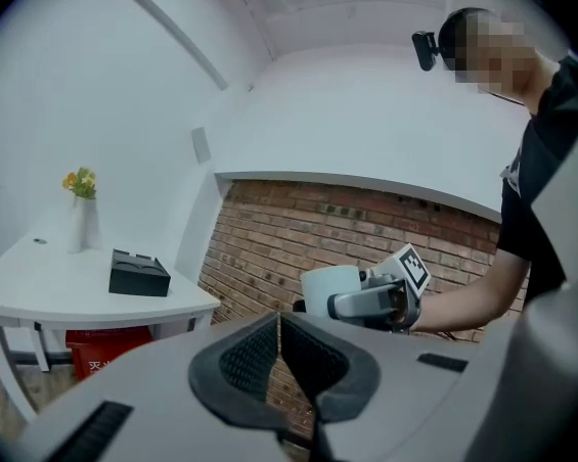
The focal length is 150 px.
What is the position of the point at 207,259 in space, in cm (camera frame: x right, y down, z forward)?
(-53.7, 18.1, 92.3)

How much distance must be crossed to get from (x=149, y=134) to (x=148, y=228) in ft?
1.766

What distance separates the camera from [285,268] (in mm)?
738

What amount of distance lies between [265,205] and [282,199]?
10.8cm

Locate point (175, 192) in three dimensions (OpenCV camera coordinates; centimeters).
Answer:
(-70.1, -25.1, 81.4)

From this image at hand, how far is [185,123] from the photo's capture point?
0.759 metres

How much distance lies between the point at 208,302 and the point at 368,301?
60.1 cm

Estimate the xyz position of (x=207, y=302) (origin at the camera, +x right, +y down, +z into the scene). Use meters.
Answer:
(-0.323, 0.281, 0.526)

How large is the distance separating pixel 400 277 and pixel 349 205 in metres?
0.586

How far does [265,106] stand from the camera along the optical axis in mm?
927

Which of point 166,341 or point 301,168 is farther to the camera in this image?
point 301,168

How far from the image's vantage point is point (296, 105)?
827mm

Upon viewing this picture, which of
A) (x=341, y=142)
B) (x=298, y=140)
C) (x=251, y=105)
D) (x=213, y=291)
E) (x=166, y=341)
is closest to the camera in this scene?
(x=166, y=341)

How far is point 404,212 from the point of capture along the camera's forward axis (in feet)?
2.030

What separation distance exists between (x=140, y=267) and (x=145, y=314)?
185mm

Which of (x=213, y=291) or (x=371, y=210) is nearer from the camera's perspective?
(x=371, y=210)

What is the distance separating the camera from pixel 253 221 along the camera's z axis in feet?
2.869

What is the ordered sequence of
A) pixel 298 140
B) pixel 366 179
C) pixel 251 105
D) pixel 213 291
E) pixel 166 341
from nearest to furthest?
1. pixel 166 341
2. pixel 366 179
3. pixel 298 140
4. pixel 213 291
5. pixel 251 105

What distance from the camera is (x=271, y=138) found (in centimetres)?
81.1

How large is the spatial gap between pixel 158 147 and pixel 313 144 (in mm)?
860

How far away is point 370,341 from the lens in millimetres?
61

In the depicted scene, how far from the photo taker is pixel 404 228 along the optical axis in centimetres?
60.3

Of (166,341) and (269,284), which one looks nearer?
(166,341)
